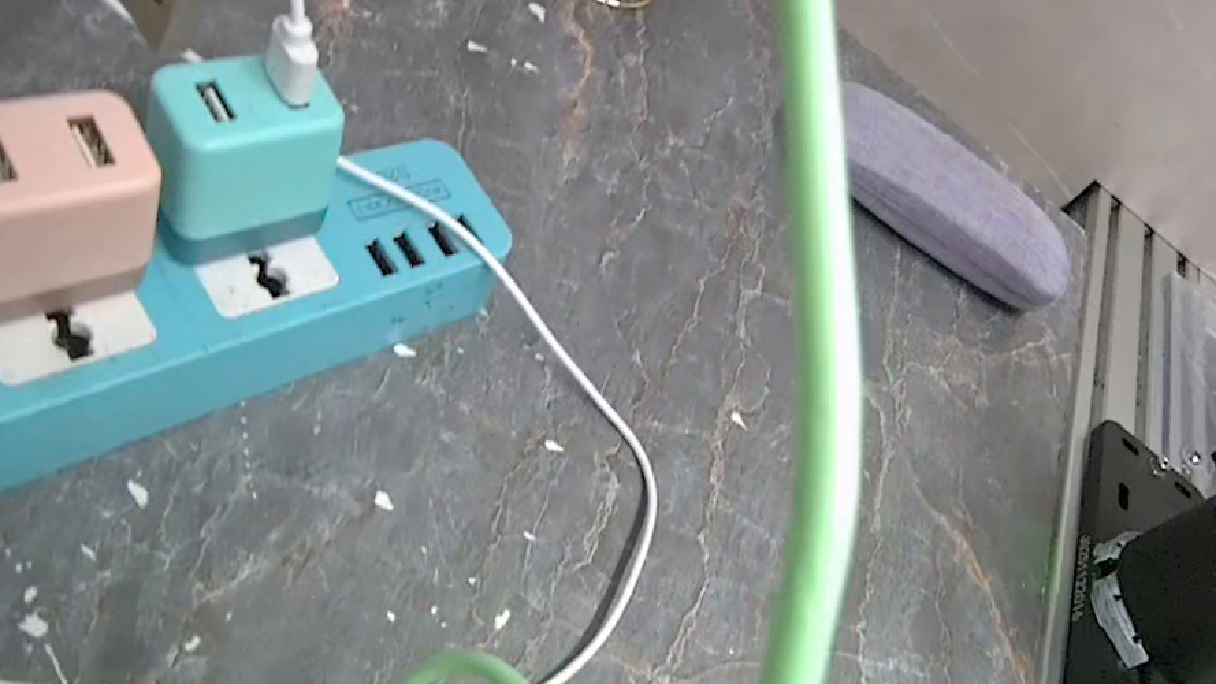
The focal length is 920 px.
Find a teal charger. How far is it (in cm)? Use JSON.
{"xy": [244, 147], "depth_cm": 22.2}
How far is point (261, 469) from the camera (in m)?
0.26
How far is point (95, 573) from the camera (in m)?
0.23
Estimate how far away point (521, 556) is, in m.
0.28
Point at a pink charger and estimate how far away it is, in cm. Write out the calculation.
Location: (34, 175)
Edges: (25, 99), (49, 311)
Size in pixels = √((49 - 25)² + (311 - 99)²) = 213 px
Real size ≈ 4.7 cm
Distance = focal length · real size / size in pixels = 920 · 4.7 / 213 = 20.3 cm
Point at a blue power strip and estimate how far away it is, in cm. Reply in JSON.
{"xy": [43, 391], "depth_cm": 21.4}
